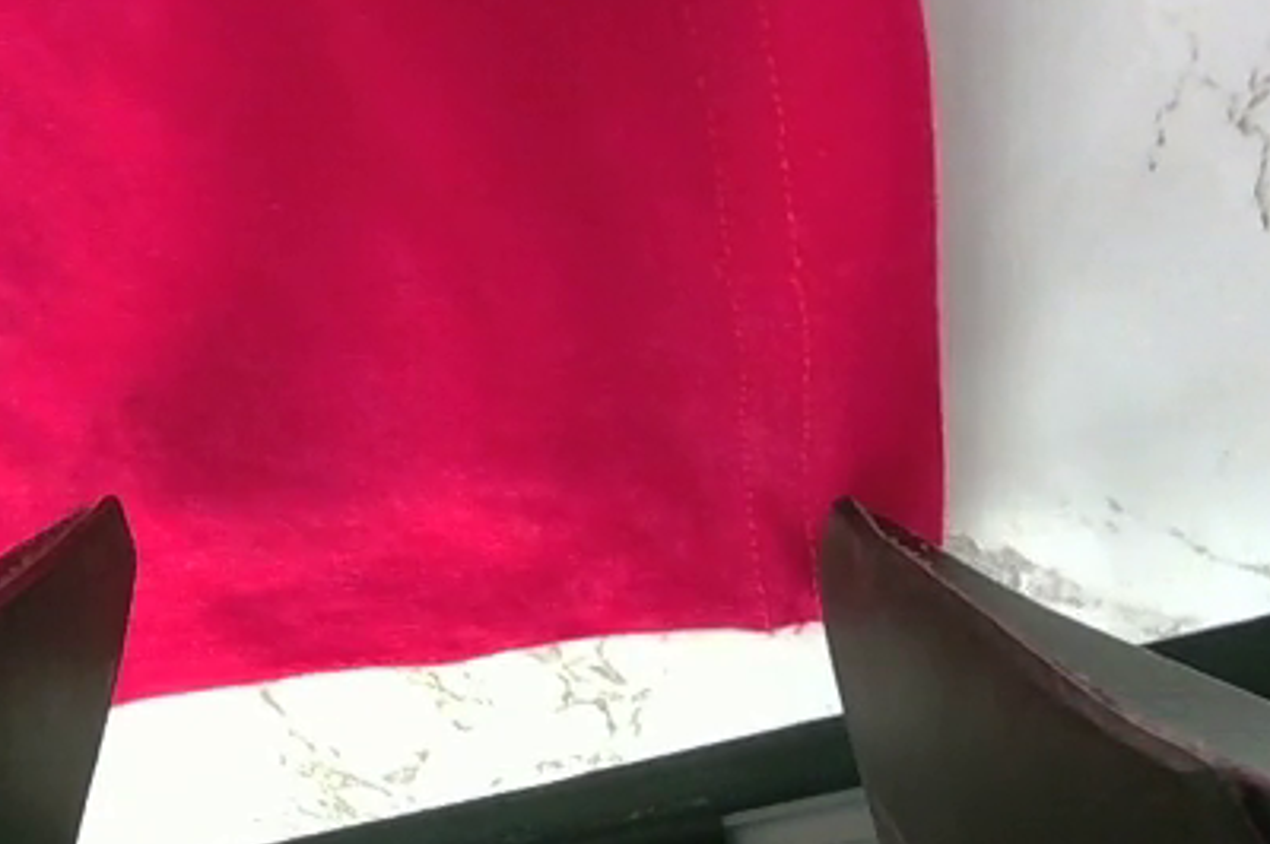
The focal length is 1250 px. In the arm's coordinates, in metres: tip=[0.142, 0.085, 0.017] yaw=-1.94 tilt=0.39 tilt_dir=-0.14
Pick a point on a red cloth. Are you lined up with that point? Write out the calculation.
Red cloth: pixel (290, 74)
Where the gripper would land: (476, 502)
Gap right in the picture ≈ -0.021 m
Gap up in the picture ≈ 0.053 m
Picture right, in the arm's axes = (cos(yaw), sin(yaw)) = (cos(-1.94), sin(-1.94)) = (-0.361, -0.933)
Picture up, in the arm's axes = (-sin(yaw), cos(yaw)) = (0.933, -0.361)
Move = gap right * picture right + gap up * picture up = -0.021 * (-0.361, -0.933) + 0.053 * (0.933, -0.361) = (0.057, 0.000) m
Target = tip + move = (0.142, 0.085) + (0.057, 0.000) = (0.199, 0.085) m
Length of the move = sqrt(0.057^2 + 0.000^2) = 0.057 m
Lined up (within 0.02 m)? 0.057 >= 0.02, so no
